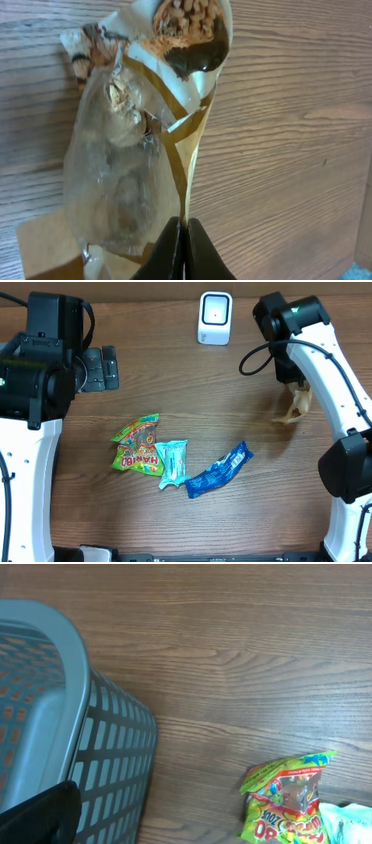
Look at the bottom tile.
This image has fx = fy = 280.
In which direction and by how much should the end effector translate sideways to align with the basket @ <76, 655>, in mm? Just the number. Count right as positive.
-102

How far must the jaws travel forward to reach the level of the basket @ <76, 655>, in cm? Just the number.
11.7

